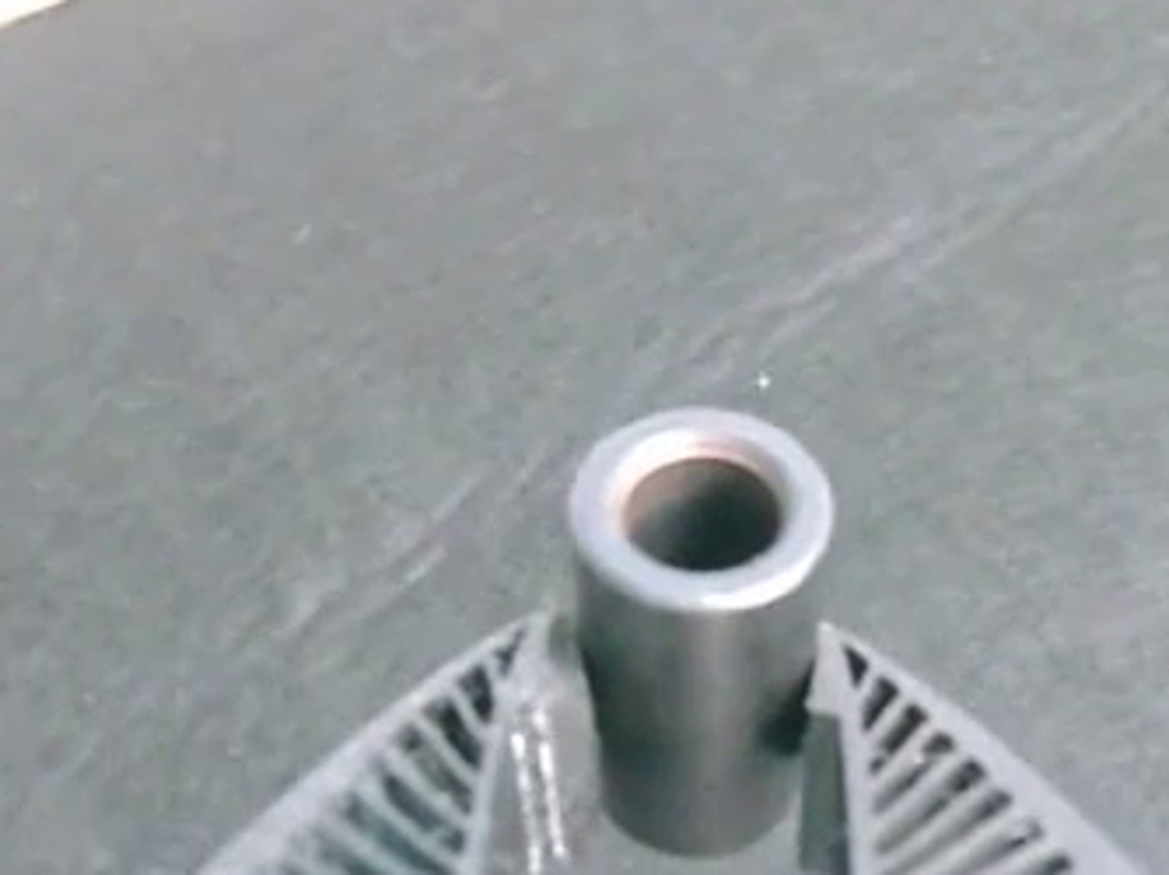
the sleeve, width To fit around the sleeve, the fingers should spread 1.8 centimetres.
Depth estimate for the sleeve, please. Measured from the camera, the sleeve is 10.9 centimetres away.
